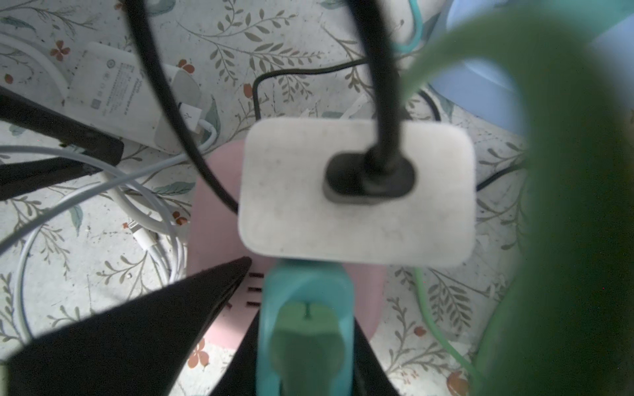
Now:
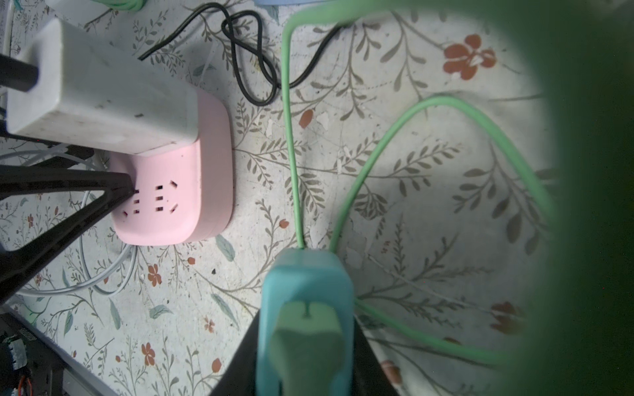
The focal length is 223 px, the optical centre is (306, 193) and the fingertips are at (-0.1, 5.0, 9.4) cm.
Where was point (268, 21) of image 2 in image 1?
[440, 113]
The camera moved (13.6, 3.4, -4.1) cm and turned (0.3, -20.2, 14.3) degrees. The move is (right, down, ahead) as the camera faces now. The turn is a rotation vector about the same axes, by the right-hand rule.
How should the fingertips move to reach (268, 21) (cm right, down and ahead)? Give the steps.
In image 1: (440, 113)
Lens distortion: small
Without the rotation = (440, 113) rotated by (-0.3, 20.2, -14.3) degrees = (544, 35)
Disparity in x = 544 - 268 = 276 px
Pixels from centre = 544 - 306 = 238 px
Depth = (focal length * move right - pixels from centre * move ahead) / disparity = (223 * 13.6 - 238 * (-4.1)) / 276 = (3032.8 - (-975.8)) / 276 = 4008.6 / 276 = 14.5 cm
Right of the camera ≈ -2.5 cm
Down from the camera ≈ -10.5 cm
From the fingertips = (right, down, depth) - fingertips = (-2.5, -10.5, 14.5) - (-0.1, 5.0, 9.4) = (-2.4, -15.5, 5.1) cm
Between the fingers? no
